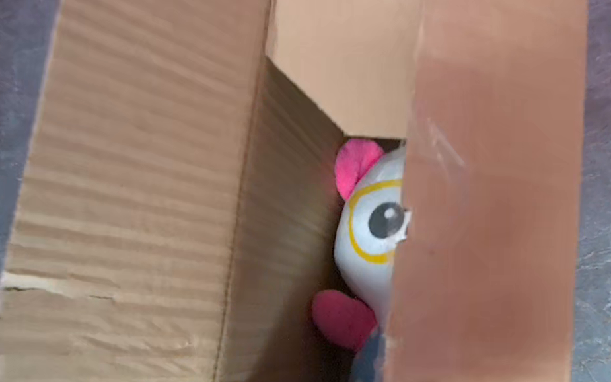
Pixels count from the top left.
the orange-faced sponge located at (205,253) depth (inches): No orange-faced sponge visible
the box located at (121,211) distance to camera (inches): 6.8
